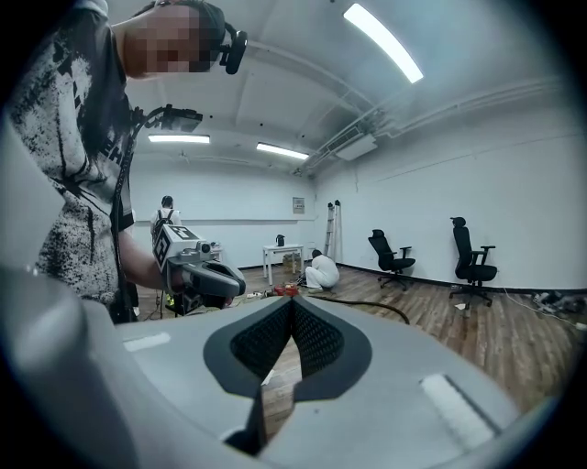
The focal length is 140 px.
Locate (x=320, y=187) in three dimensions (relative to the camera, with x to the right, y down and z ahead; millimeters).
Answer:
(920, -1417, 4464)

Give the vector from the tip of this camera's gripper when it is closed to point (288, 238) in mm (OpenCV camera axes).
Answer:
(-129, 217, 4149)

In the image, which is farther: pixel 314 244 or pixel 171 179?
pixel 314 244

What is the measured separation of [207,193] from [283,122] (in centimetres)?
247.3

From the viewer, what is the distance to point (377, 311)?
1434 mm

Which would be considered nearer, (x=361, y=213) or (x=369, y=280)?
(x=369, y=280)

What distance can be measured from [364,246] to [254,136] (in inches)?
138.98

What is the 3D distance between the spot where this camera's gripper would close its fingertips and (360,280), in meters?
2.996

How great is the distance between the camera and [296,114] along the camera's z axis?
7.647ft

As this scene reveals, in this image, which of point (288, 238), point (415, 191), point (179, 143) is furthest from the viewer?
point (288, 238)

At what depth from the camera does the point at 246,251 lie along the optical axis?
3639 millimetres

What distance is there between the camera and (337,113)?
7.316 feet

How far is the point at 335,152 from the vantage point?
286.9cm

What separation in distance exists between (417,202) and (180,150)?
5132 mm

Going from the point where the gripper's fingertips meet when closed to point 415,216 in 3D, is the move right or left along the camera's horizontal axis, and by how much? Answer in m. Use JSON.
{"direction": "right", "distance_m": 2.267}

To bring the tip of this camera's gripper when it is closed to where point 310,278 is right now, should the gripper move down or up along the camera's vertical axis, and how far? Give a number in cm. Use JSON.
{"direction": "down", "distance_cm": 79.0}

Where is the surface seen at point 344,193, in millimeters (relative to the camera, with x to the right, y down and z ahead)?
(1411, -991, 3614)

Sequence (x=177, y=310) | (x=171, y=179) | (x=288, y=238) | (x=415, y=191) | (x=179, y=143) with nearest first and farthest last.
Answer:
1. (x=177, y=310)
2. (x=415, y=191)
3. (x=179, y=143)
4. (x=171, y=179)
5. (x=288, y=238)

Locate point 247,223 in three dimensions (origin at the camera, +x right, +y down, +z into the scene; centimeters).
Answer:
(-123.6, -18.5, 365.4)

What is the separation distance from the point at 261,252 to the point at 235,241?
80.2cm

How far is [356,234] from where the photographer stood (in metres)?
3.311

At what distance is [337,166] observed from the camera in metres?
3.774

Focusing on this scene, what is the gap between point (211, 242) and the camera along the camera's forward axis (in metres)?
3.210

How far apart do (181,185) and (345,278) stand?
444.6cm

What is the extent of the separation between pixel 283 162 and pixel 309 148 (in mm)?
920

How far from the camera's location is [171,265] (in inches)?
6.75
